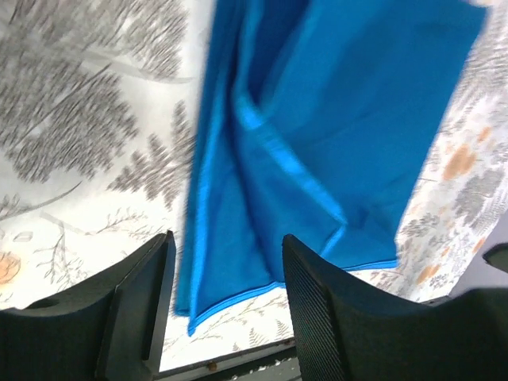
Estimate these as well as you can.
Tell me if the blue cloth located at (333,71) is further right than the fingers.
yes

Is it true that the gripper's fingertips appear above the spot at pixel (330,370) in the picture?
yes

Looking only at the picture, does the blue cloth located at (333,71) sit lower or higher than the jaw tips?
higher

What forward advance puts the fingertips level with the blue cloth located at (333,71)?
117 mm

